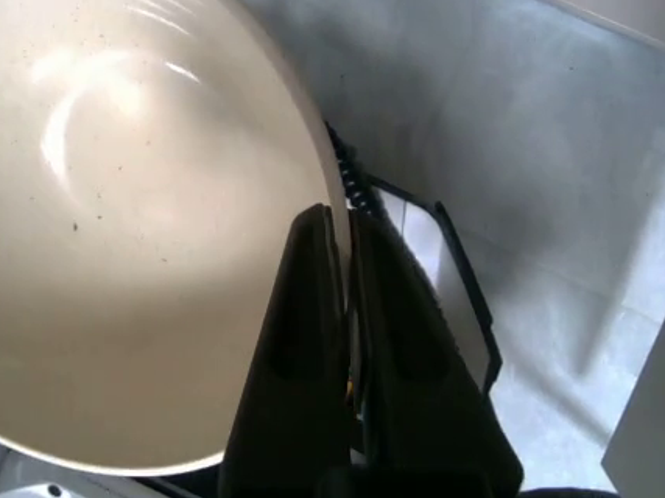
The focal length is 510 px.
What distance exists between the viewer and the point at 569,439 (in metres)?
0.69

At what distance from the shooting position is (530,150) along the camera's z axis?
61.2 cm

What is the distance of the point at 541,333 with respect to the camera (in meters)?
0.66

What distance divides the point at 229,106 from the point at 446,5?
51.9cm

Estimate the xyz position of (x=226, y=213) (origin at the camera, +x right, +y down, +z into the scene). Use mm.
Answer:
(-34, -11, 163)

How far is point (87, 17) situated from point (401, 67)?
20.15 inches

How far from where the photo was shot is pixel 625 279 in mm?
632

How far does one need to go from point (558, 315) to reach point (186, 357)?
0.59 metres

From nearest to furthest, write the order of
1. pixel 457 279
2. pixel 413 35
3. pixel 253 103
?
pixel 253 103 < pixel 457 279 < pixel 413 35

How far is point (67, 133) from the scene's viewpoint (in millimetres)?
166

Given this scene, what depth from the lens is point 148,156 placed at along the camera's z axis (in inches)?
6.55

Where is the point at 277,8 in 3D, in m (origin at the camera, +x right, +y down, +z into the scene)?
(-0.066, -0.293, 0.607)

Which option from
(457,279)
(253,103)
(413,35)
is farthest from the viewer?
(413,35)

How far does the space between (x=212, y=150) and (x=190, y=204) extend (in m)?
0.02

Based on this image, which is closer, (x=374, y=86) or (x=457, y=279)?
(x=457, y=279)

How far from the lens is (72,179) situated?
0.17m

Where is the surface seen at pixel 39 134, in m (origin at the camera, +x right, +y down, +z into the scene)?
(-0.098, -0.038, 0.164)

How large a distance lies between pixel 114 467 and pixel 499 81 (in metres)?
0.58

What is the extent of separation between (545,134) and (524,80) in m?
0.07

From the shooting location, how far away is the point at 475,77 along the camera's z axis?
600 mm

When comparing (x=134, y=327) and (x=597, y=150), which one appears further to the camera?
(x=597, y=150)

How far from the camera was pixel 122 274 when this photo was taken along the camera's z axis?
17.4cm

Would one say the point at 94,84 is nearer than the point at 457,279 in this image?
Yes
